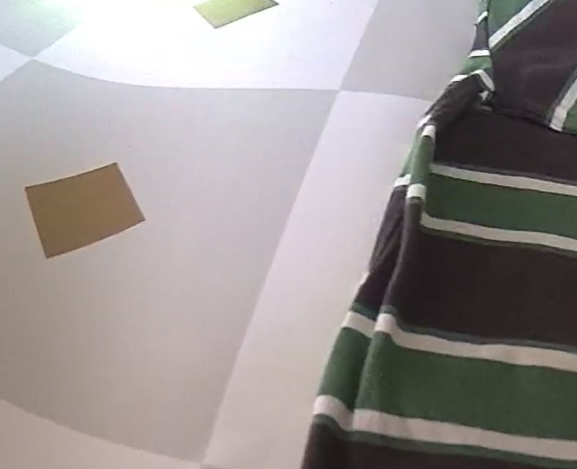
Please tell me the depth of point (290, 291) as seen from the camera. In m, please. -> about 0.222 meters
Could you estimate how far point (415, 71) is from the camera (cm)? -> about 31.1 centimeters
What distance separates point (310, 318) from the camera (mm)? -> about 213 millimeters
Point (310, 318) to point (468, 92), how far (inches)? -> about 5.2 inches
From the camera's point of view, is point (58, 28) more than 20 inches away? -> no
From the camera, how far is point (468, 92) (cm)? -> about 27.3 centimeters
